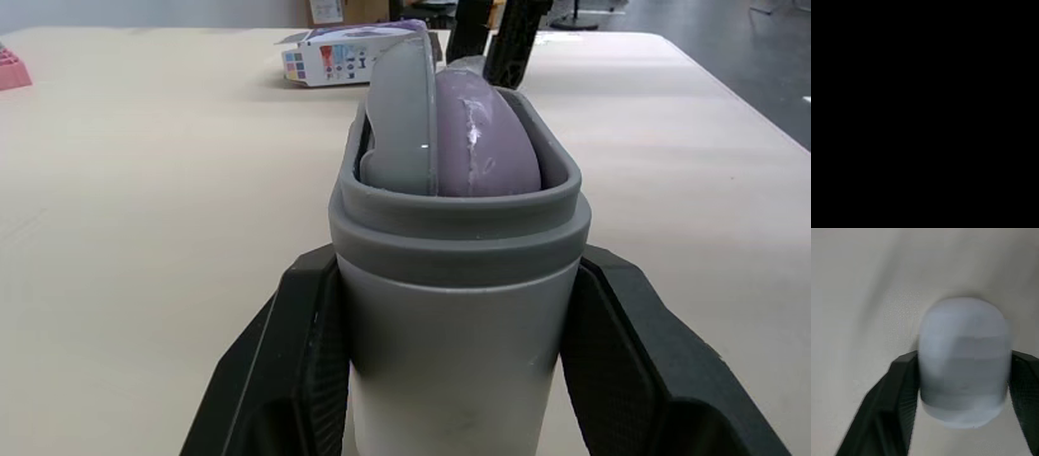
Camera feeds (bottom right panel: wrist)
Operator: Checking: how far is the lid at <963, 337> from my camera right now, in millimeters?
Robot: 78
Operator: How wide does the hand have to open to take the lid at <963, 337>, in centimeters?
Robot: 4.3
